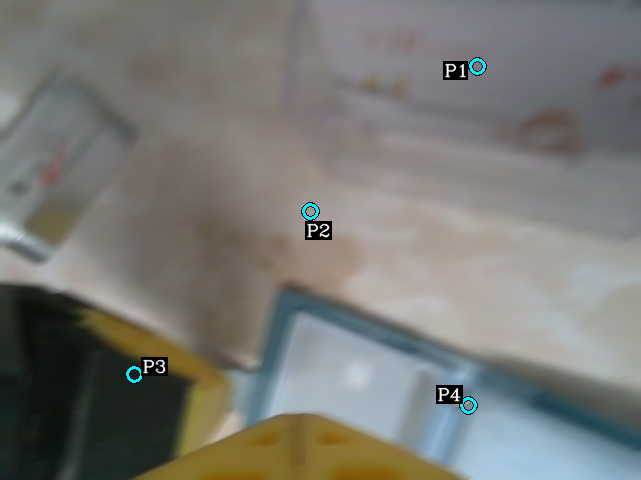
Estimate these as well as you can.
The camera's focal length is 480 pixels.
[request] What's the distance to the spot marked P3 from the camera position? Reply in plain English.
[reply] Approximately 13.1 cm.
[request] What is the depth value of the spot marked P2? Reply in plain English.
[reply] It's roughly 18.6 cm from the lens.
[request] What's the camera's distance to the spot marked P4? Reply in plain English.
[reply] Somewhere near 16.1 cm.
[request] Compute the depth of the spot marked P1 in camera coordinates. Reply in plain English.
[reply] About 12.2 cm from the camera.
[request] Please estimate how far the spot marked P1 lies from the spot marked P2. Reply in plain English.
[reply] Best guess: 8.3 cm.
